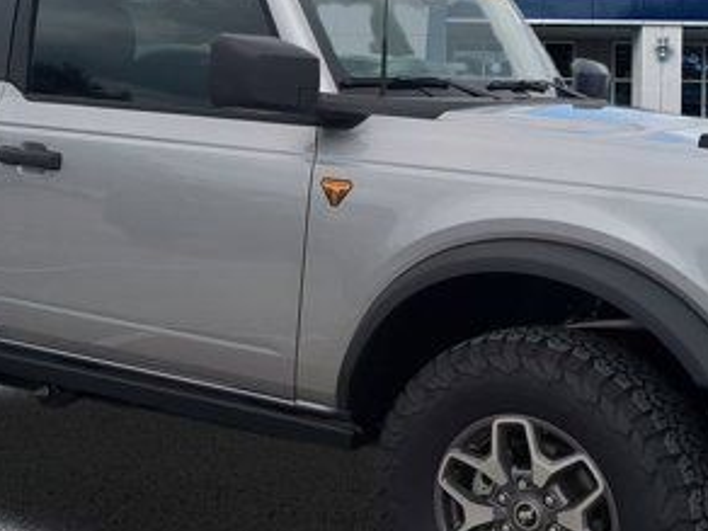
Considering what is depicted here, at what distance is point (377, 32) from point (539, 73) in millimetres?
841

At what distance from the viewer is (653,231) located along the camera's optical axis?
3035mm

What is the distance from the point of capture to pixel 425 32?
4093mm

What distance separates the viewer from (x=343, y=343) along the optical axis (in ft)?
11.4

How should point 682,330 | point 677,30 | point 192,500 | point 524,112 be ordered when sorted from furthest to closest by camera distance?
point 677,30, point 192,500, point 524,112, point 682,330

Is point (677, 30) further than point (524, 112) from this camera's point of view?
Yes

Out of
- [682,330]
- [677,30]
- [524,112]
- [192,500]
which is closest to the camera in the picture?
[682,330]

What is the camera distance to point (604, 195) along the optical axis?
123 inches

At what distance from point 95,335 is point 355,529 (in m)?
1.14

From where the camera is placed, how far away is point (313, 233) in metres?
3.51

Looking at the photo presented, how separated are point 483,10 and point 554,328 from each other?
1.78 m

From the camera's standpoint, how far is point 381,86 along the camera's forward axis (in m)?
3.64

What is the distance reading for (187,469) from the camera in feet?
16.7

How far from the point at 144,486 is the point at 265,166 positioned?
178cm

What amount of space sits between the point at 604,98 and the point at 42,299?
2225 mm

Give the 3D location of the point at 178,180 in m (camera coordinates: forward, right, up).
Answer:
(3.77, -0.53, 0.26)

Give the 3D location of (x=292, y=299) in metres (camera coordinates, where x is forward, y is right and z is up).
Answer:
(3.56, -0.18, -0.10)

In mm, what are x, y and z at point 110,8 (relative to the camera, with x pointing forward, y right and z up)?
(4114, -805, 850)

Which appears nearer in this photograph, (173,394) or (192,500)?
(173,394)

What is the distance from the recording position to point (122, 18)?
13.4ft

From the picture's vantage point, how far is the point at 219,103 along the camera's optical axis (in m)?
3.35

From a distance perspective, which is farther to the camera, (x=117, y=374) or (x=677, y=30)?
(x=677, y=30)

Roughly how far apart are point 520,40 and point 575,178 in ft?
5.21
